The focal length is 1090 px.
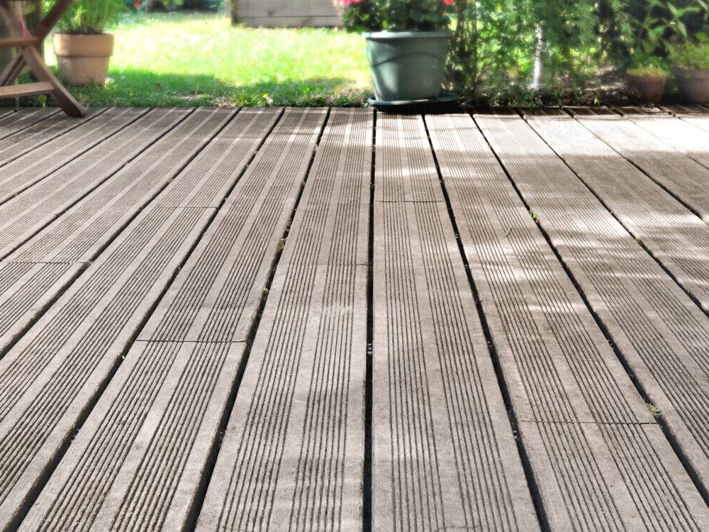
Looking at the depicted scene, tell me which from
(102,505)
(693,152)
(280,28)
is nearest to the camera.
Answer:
(102,505)

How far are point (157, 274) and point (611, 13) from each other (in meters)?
4.15

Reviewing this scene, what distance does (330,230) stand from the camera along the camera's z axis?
2954 millimetres

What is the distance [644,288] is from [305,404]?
1.02m

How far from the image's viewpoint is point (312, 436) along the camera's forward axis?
5.33 ft

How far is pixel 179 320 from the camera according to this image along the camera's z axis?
7.09 feet

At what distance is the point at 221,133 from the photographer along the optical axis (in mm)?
4823

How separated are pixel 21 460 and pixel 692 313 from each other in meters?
1.38

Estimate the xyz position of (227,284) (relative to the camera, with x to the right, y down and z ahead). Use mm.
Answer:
(-283, 42, 2423)

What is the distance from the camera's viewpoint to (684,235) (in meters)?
2.97

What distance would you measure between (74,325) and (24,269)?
0.48 m

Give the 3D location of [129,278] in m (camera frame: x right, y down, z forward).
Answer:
(-0.52, 0.03, 2.46)

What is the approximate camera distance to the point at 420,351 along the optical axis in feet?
6.59

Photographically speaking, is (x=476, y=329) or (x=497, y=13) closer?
(x=476, y=329)

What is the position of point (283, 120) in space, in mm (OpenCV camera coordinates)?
(-347, -709, 5291)

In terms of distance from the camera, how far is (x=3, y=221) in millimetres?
3025

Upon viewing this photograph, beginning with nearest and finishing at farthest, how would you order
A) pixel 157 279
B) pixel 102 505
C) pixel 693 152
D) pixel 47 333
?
pixel 102 505
pixel 47 333
pixel 157 279
pixel 693 152

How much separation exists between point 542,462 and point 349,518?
1.08 ft

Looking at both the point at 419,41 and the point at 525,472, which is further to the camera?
the point at 419,41

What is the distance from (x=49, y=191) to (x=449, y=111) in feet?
9.02

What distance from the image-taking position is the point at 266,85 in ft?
21.5

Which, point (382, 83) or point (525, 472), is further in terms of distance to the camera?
point (382, 83)

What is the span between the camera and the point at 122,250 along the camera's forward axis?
271cm
